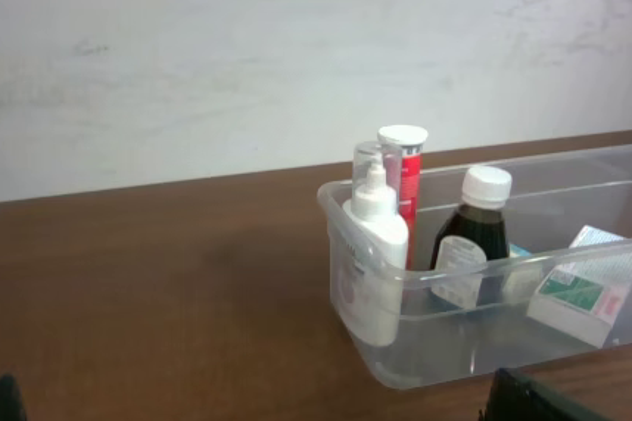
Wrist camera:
Is the small bottle at pixel (472, 243) less than 500 millimetres away from the gripper tips or not? Answer yes or no.
Answer: Yes
